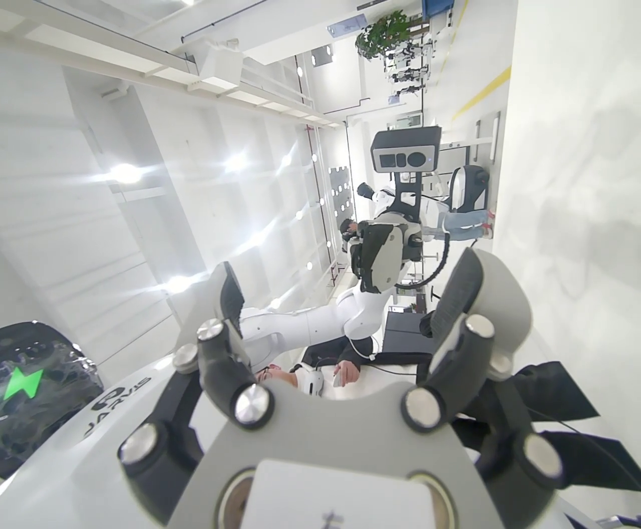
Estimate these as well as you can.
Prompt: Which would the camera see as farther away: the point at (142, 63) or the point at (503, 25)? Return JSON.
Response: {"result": "point at (142, 63)"}

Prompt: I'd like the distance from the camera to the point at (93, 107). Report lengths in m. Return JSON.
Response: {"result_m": 3.33}

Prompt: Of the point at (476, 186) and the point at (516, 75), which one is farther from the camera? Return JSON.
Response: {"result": "point at (476, 186)"}

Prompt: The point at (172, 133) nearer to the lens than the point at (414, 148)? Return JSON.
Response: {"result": false}

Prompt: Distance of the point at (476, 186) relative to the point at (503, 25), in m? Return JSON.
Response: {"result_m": 1.40}

